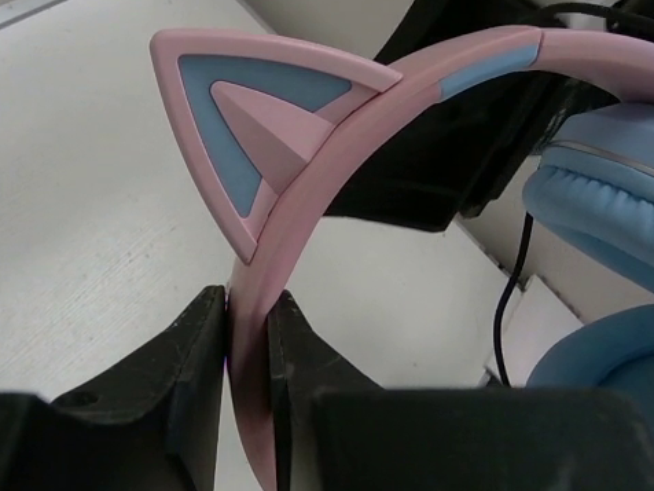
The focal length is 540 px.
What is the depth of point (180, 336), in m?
0.103
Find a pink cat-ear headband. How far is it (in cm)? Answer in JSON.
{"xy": [278, 116], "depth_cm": 11.3}
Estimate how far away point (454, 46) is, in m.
0.116
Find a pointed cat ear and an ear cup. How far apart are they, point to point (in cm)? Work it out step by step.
Pointed cat ear: at (253, 102), depth: about 11.2 cm
Ear cup: at (620, 187), depth: about 12.9 cm
Offset across the image: about 9.0 cm
Depth offset = 12.9 - 11.2 = 1.7 cm
Distance = sqrt(offset across the image^2 + depth offset^2) = sqrt(9.0^2 + 1.7^2) = 9.2 cm
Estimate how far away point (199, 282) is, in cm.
57.6
